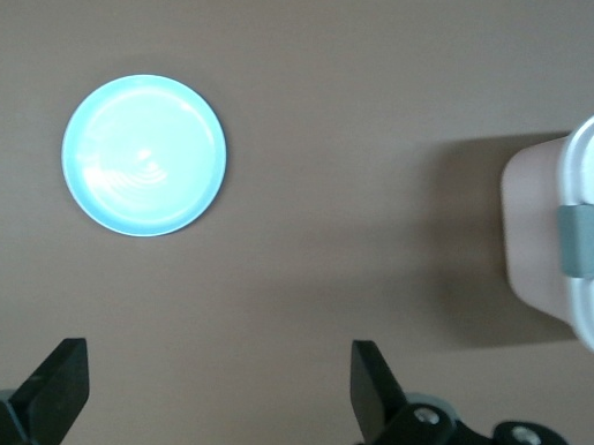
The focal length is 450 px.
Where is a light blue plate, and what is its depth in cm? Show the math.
Pixel: (144, 140)
Edge pixels: (62, 155), (225, 155)
Size in pixels = 225 - 62 = 163 px
Physical size ≈ 18.6 cm
Depth = focal length · physical size / size in pixels = 450 · 18.6 / 163 = 51.3 cm
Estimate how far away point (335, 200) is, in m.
0.539
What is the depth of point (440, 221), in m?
0.545
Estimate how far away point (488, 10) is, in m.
0.550
